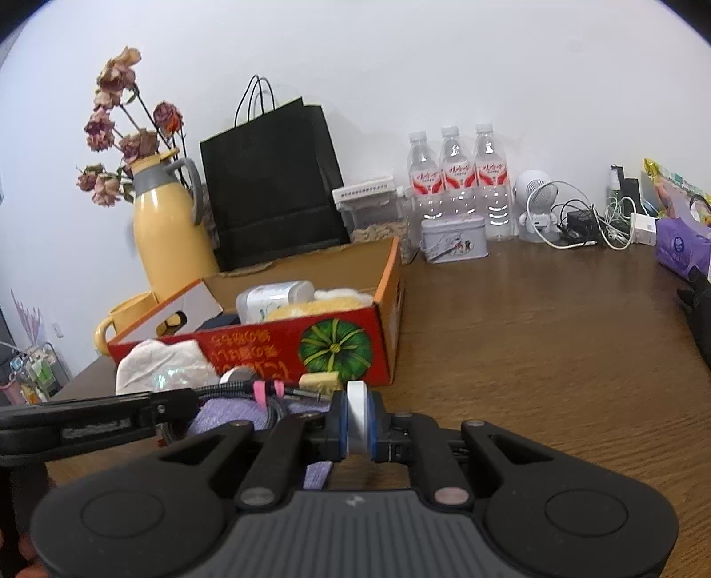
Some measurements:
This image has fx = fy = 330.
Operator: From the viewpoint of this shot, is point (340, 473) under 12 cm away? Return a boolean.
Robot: False
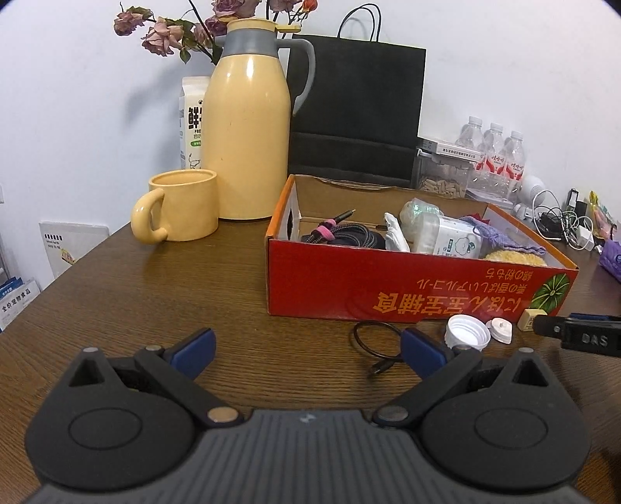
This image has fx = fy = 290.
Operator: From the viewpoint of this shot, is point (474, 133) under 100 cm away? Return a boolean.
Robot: True
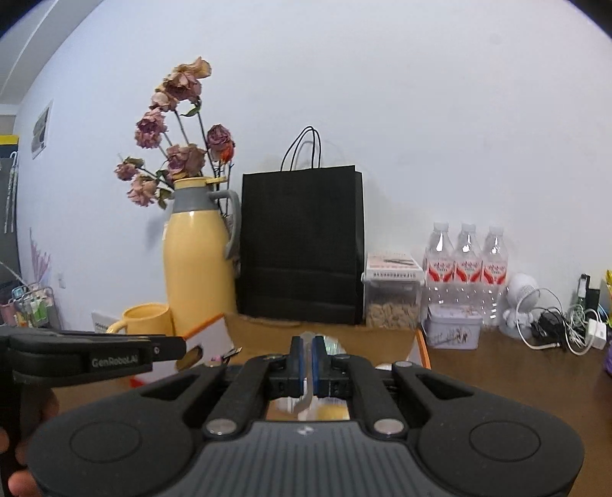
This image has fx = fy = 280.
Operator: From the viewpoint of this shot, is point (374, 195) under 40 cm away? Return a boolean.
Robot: False
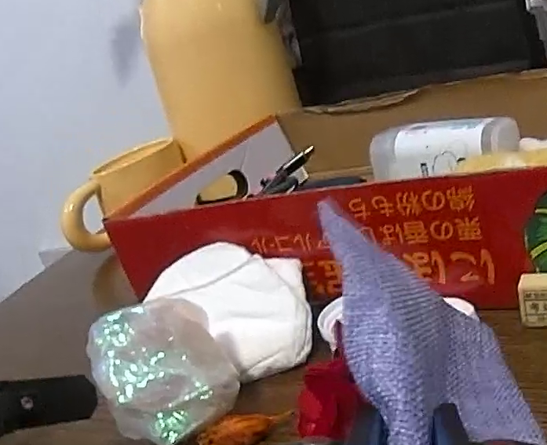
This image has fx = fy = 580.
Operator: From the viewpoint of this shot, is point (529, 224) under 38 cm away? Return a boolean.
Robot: True
